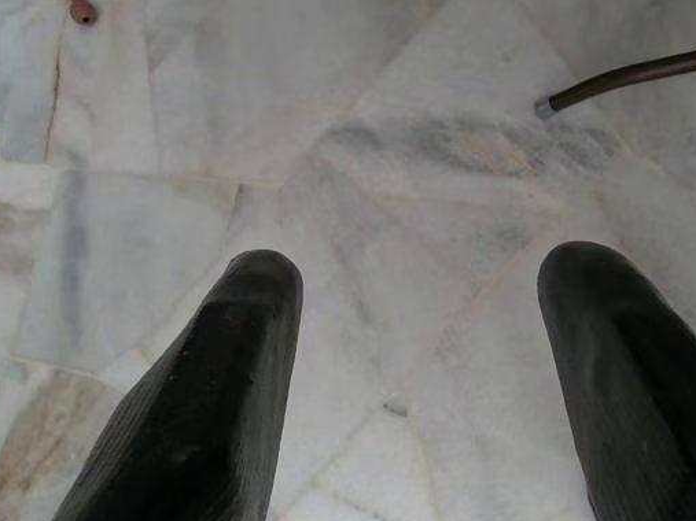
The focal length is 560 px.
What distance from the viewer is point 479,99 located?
0.738 meters

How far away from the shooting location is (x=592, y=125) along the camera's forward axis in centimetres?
68.0

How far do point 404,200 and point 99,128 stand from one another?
0.543 meters

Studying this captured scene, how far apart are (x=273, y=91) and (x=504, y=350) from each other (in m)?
0.508

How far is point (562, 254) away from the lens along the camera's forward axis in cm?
10.0

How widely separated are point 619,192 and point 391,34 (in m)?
0.396

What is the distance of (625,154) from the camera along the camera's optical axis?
25.96 inches

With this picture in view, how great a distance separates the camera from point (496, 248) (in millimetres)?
689

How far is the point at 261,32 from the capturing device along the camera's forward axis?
0.872 metres

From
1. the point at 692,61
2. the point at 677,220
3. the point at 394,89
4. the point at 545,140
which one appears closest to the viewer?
the point at 692,61

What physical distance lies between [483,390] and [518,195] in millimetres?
246

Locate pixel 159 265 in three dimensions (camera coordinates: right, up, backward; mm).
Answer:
(-279, -7, -852)

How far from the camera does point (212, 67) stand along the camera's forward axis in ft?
2.914

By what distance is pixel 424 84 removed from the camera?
77.1 centimetres

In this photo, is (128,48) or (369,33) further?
(128,48)

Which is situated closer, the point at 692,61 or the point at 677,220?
the point at 692,61

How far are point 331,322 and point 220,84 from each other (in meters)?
0.423

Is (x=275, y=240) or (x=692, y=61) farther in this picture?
(x=275, y=240)

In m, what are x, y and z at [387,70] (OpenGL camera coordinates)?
(0.058, 0.276, -0.795)

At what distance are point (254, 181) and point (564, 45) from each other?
18.67 inches

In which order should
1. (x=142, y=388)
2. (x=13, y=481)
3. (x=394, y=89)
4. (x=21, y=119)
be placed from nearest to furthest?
1. (x=142, y=388)
2. (x=394, y=89)
3. (x=13, y=481)
4. (x=21, y=119)

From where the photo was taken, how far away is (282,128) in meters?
0.829

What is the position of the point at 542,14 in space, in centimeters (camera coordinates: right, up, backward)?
(27.2, 34.4, -74.5)
